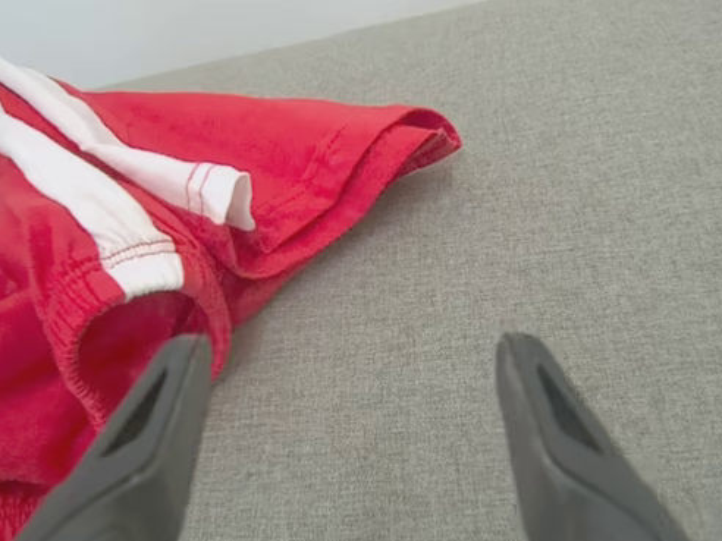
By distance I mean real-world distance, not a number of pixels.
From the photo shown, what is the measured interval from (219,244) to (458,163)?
0.110 meters

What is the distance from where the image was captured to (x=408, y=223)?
0.275 meters

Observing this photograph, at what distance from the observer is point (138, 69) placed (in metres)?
0.646

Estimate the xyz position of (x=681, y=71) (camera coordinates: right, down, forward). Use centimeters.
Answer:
(13.8, -8.6, 30.7)

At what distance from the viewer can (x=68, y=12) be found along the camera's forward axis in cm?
61.8

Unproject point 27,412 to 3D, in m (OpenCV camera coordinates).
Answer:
(-0.100, 0.043, 0.214)

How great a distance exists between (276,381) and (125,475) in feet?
0.523

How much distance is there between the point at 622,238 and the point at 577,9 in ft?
0.625

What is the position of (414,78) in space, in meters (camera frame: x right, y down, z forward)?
(0.027, -0.097, 0.361)

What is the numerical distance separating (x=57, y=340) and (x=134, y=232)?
3.7cm

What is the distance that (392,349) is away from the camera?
0.773 ft

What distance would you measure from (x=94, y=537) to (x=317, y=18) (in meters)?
0.581

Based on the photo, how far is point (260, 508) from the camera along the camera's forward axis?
0.212m

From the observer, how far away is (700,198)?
0.816 ft

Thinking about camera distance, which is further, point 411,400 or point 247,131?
point 247,131

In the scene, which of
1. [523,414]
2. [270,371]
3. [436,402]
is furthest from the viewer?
[270,371]

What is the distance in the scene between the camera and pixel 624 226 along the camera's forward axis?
24.8 cm

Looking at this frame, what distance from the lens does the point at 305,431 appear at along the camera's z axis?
22.4cm

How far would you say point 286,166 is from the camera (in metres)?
0.262

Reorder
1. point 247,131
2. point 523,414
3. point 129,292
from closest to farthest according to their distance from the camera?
1. point 523,414
2. point 129,292
3. point 247,131

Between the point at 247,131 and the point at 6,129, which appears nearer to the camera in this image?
the point at 6,129

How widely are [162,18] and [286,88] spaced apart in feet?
0.930

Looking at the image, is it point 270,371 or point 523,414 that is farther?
point 270,371
